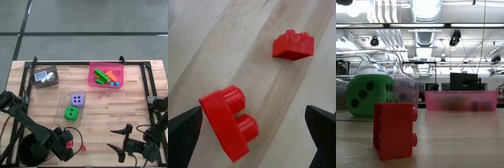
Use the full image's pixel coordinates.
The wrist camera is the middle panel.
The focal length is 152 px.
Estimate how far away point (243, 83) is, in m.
0.156
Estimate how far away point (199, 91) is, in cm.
14.4
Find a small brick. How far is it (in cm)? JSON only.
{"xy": [293, 45], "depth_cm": 14.4}
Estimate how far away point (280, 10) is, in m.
0.175
